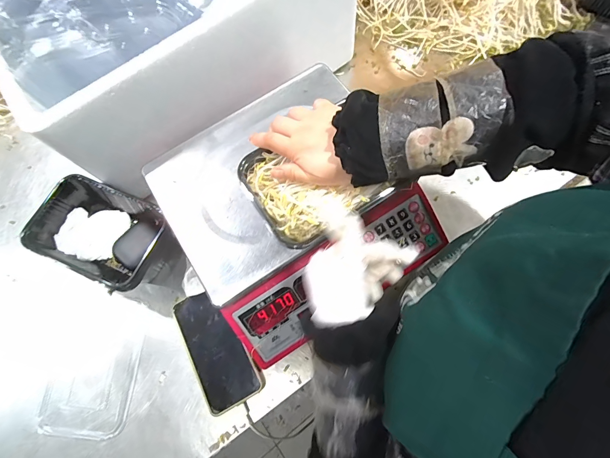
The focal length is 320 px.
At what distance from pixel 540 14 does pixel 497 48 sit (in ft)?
0.386

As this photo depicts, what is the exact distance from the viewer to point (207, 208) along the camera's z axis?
15.46 inches

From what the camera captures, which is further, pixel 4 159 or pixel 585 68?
pixel 4 159

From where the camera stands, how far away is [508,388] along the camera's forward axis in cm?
17.7

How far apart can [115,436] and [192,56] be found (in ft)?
1.599

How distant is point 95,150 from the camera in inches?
15.47

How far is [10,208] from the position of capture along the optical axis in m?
0.530

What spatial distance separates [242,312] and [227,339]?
8.2 cm

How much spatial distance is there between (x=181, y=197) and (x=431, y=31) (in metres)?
0.528

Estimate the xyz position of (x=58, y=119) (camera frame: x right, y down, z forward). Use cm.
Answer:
(-26.7, -11.8, 34.4)

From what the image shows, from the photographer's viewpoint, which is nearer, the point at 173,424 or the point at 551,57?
the point at 551,57

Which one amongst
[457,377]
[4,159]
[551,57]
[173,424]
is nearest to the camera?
[457,377]

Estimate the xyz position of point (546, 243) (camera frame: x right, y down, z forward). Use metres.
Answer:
(0.150, 0.009, 0.197)

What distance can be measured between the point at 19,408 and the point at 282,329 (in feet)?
1.212

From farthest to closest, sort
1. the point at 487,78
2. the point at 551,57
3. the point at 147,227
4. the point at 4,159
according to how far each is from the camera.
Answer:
the point at 4,159, the point at 147,227, the point at 487,78, the point at 551,57

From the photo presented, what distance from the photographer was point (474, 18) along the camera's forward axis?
55.2 centimetres

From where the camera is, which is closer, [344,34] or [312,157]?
[312,157]

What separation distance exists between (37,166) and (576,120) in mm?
741

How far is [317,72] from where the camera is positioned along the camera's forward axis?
439mm

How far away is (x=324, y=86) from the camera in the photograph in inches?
17.31

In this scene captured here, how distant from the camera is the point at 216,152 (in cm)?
41.9

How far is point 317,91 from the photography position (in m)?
0.440

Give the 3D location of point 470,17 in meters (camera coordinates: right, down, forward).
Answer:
(0.288, -0.369, 0.554)
